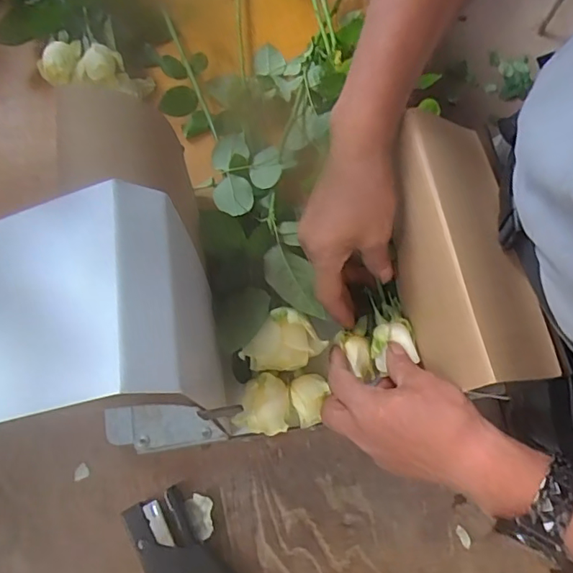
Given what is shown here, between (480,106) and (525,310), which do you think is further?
(480,106)

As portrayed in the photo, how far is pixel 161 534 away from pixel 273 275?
0.24 m

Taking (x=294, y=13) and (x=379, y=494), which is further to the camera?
(x=294, y=13)

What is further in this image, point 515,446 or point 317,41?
point 317,41

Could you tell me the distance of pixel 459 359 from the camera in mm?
372

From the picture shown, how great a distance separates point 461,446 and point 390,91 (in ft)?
0.81

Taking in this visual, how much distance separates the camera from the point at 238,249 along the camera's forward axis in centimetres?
45.7

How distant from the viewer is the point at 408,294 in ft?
1.48

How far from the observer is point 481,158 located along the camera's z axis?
1.380ft

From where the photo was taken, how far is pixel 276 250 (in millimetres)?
461

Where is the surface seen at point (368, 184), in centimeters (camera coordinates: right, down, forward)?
(6.1, -7.6, 38.9)

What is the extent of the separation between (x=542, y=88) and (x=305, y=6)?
39.5 centimetres

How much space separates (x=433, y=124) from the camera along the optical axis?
400mm

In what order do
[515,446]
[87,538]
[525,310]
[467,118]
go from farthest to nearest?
[467,118]
[87,538]
[525,310]
[515,446]

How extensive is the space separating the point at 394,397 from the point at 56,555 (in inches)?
12.60

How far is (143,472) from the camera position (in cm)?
47.3

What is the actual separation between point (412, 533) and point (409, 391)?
170 millimetres

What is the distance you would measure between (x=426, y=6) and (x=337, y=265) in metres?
0.19

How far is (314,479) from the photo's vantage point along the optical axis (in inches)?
18.61

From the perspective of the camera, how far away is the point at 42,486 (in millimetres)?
463

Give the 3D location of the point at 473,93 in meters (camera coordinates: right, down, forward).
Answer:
(0.531, -0.550, 1.485)

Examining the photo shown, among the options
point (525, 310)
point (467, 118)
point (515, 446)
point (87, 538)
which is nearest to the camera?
point (515, 446)

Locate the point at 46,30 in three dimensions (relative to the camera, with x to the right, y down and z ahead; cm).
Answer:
(-26.8, -28.5, 58.2)
